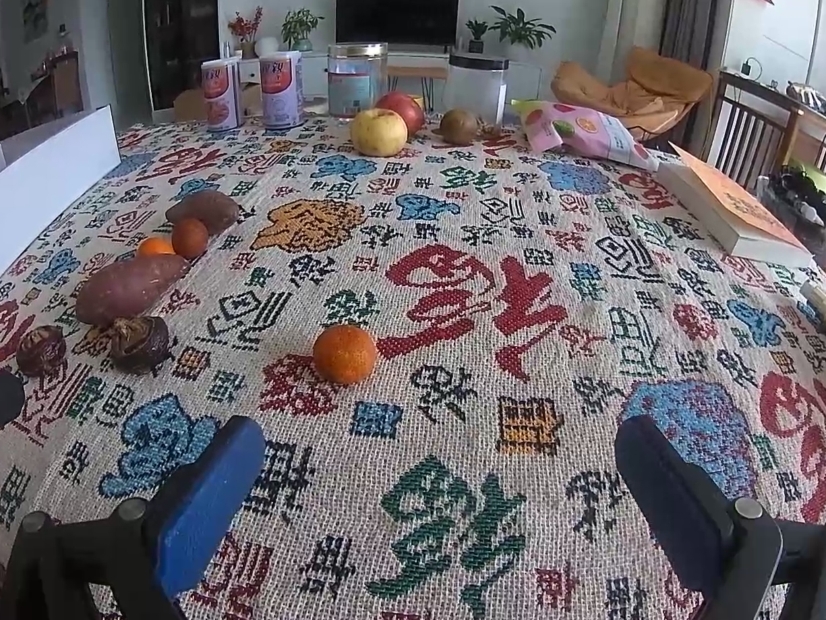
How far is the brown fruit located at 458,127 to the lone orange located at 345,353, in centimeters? 39.7 centimeters
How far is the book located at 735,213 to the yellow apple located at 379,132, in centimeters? 40.2 centimeters
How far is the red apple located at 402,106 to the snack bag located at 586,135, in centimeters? 24.5 centimeters
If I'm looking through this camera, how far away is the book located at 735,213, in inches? 13.6 inches
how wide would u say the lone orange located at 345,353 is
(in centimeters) 3.3 centimeters
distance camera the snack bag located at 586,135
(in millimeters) 498 millimeters
